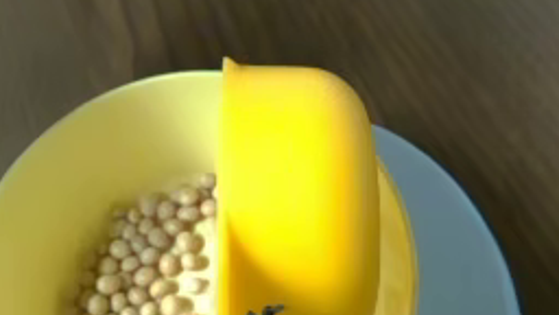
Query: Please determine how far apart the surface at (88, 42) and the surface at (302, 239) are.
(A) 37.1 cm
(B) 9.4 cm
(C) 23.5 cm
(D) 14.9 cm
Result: C
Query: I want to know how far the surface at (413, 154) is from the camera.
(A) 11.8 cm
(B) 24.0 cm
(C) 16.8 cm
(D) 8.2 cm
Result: B
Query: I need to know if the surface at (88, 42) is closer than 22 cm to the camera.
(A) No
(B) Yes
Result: A
